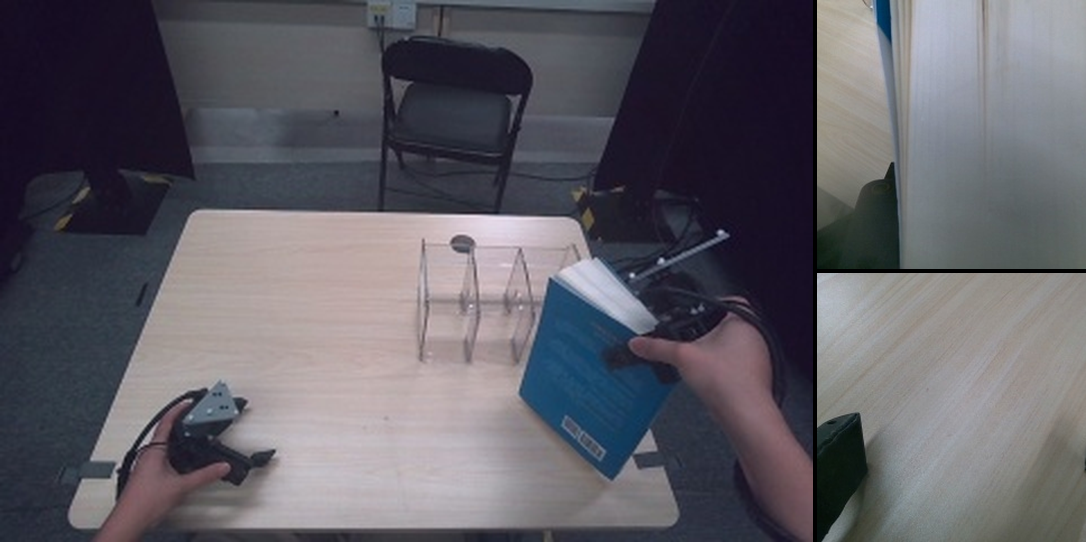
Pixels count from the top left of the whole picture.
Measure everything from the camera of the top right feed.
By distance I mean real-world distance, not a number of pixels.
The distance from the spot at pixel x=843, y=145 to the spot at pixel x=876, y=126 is five centimetres.
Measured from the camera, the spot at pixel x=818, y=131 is thirty-three centimetres away.
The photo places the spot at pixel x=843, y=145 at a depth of thirty-two centimetres.
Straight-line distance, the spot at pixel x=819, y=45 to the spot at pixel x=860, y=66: seven centimetres.
